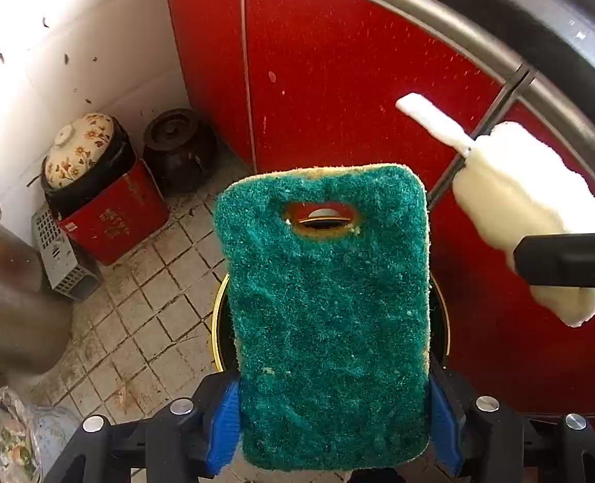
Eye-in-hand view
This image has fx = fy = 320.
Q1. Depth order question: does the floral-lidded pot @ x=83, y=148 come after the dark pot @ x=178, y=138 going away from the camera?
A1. no

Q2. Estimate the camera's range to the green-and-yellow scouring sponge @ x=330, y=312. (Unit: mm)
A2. 86 mm

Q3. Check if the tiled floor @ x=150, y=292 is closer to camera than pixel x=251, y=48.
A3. no

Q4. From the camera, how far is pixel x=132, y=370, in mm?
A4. 715 mm

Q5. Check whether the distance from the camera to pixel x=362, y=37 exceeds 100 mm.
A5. yes

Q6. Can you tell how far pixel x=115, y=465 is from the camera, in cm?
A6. 5.7 cm

